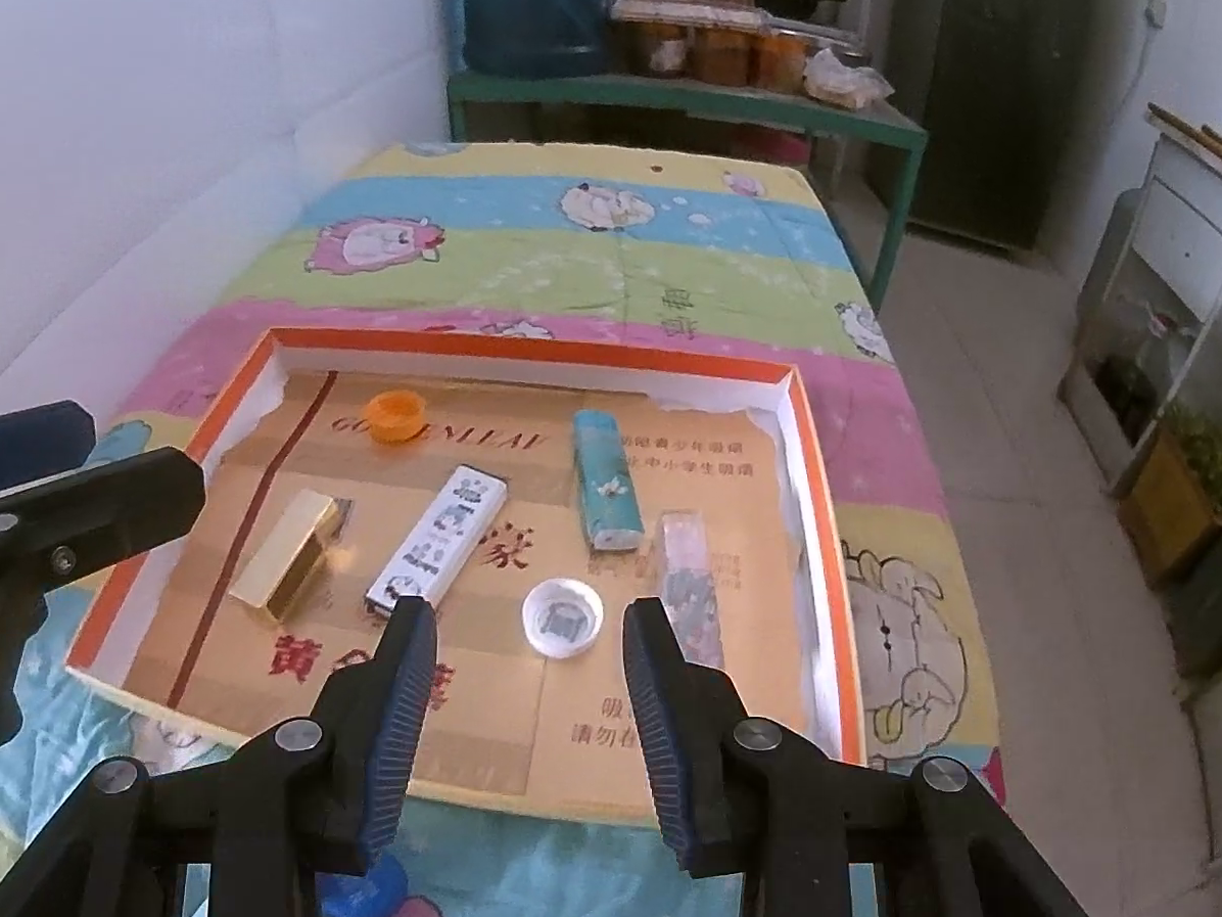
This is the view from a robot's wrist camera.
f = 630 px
### If something struck the shallow cardboard tray located at (821,488) on its left as seen in the photo, would the shallow cardboard tray located at (821,488) move toward the edge or the middle of the frame?
The edge.

### Poking the orange cap located at (395,416) so it moves toward the image's vertical centre line: right or left side?
Left.

